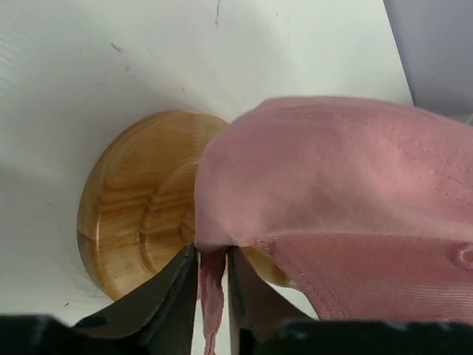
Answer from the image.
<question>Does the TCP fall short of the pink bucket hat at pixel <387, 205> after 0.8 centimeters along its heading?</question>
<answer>yes</answer>
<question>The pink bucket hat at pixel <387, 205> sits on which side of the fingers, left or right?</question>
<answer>right</answer>
